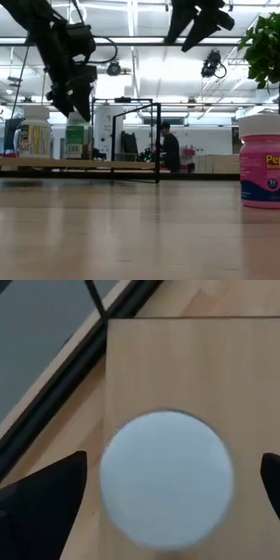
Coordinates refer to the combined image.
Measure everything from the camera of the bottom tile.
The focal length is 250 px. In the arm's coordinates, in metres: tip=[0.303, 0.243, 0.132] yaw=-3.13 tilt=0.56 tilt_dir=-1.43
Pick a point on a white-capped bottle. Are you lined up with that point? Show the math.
White-capped bottle: at (166, 477)
Where the gripper would land: (179, 465)
Offset right in the image: about -0.004 m
Offset up in the image: about -0.005 m
Image right, in the arm's axes = (cos(yaw), sin(yaw)) = (cos(-3.13), sin(-3.13)) = (-1.000, -0.012)
Image up, in the arm's axes = (-sin(yaw), cos(yaw)) = (0.012, -1.000)
Move = offset right * image right + offset up * image up = -0.004 * (-1.000, -0.012) + (-0.005) * (0.012, -1.000) = (0.004, 0.005) m
New position = tip + move = (0.303, 0.243) + (0.004, 0.005) = (0.307, 0.248) m
Distance to move = sqrt(0.004^2 + 0.005^2) = 0.006 m
Lined up (within 0.02 m)? 0.006 < 0.02, so yes
